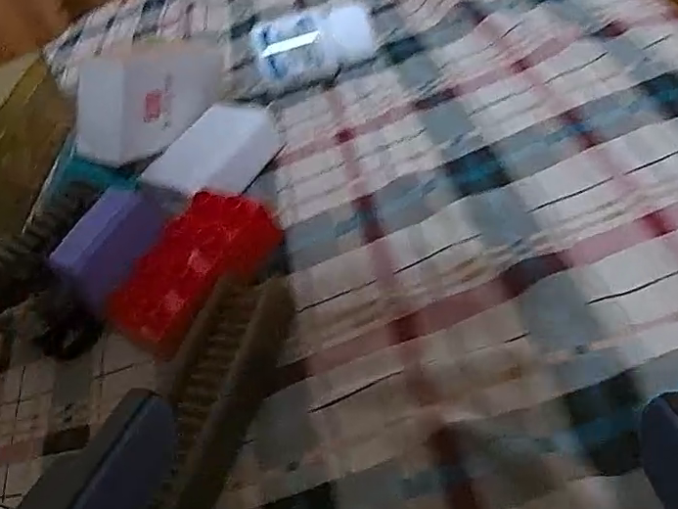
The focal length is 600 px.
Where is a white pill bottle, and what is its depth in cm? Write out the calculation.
Position in the image: (301, 48)
Endpoints: (255, 60), (374, 31)
Size in the image = √((374 − 255)² + (60 − 31)²) = 122 px
Real size ≈ 5.7 cm
Distance = focal length × real size / size in the image = 600 × 5.7 / 122 = 28.0 cm
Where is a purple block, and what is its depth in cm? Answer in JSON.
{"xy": [122, 225], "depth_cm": 18.9}
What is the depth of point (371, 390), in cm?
15.9
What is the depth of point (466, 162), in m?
0.21
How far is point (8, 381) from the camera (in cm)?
19.8
